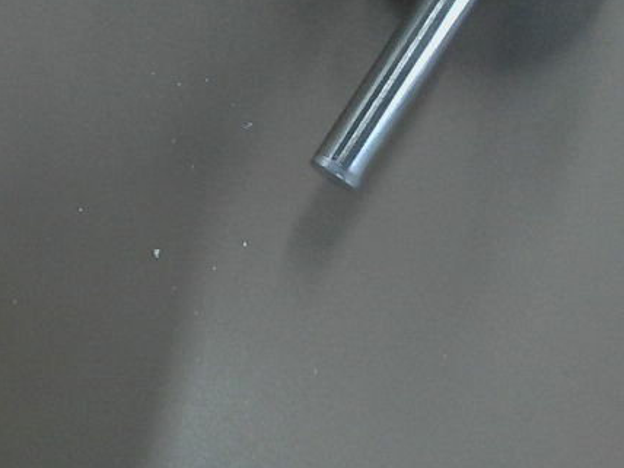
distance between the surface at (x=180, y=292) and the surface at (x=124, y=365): 39 millimeters
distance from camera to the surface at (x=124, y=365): 283 millimeters
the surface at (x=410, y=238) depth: 285 millimeters
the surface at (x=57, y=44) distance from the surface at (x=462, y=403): 226 millimeters
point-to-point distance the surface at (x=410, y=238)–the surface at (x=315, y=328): 55 millimeters
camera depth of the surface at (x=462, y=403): 293 millimeters
